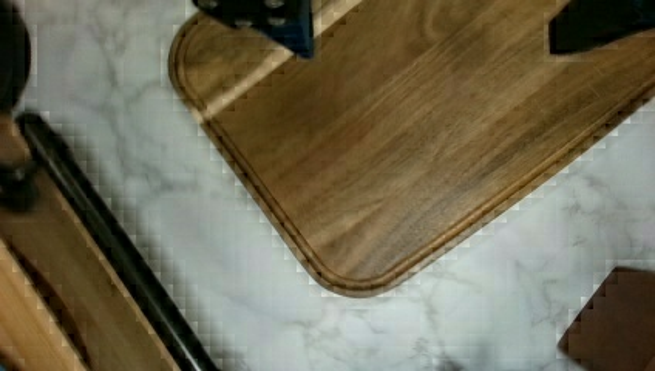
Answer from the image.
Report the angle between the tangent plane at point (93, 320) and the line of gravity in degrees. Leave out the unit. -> 0
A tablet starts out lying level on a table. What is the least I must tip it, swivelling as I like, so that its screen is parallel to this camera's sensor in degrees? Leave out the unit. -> 7
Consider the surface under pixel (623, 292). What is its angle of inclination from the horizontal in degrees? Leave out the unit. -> 84
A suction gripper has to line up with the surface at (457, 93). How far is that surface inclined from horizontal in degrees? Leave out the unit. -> 0
